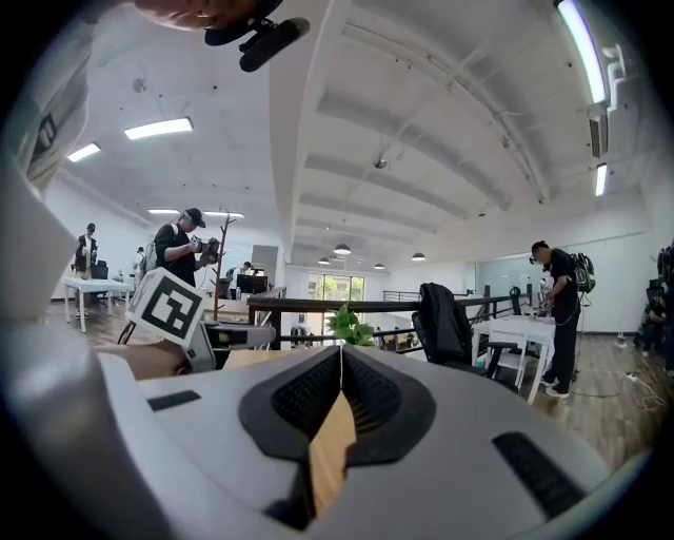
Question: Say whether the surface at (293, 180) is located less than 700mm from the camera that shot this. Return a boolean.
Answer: False

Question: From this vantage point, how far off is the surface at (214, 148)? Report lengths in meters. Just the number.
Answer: 2.29

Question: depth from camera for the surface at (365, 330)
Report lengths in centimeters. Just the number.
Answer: 68

